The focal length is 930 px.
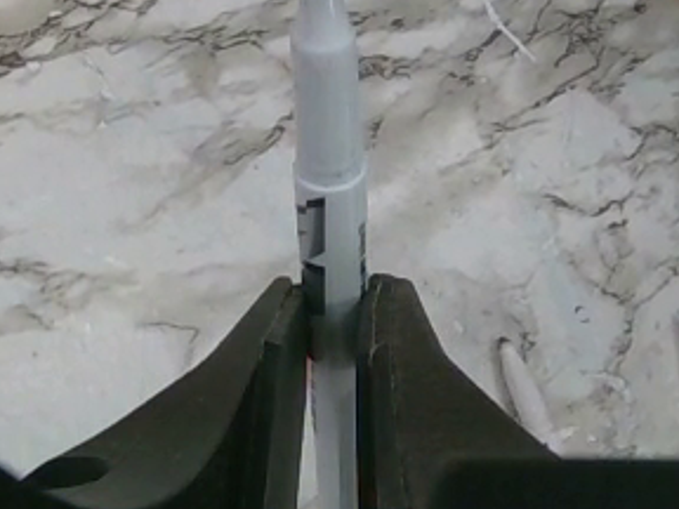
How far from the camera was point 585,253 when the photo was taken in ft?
0.967

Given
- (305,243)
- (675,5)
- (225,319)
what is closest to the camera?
(305,243)

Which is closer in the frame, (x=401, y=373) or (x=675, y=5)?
(x=401, y=373)

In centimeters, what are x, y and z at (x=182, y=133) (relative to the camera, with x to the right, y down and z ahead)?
(-4.7, -3.7, 28.1)

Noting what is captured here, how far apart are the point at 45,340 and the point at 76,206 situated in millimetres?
39

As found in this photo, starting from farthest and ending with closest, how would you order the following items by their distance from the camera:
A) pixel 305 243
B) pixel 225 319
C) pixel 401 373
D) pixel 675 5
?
1. pixel 675 5
2. pixel 225 319
3. pixel 305 243
4. pixel 401 373

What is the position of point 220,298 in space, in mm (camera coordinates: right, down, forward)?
(-35, 13, 277)

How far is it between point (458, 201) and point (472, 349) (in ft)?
0.152

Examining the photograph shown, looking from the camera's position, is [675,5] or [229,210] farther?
[675,5]

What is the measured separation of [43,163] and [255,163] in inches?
2.45

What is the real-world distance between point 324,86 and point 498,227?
189 mm

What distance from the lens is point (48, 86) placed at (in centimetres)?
27.8

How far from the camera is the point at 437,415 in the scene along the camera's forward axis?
0.298 ft

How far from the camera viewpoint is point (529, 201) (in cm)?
29.4

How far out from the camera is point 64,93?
278 mm

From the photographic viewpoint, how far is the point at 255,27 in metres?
0.289

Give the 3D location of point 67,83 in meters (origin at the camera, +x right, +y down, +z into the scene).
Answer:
(-0.082, -0.052, 0.279)

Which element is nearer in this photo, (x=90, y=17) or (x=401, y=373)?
(x=401, y=373)

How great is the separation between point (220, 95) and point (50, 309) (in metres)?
0.081

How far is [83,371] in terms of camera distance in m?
0.269

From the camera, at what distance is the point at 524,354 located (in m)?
0.288

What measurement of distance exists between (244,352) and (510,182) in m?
0.198

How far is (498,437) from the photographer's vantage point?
8.5 cm
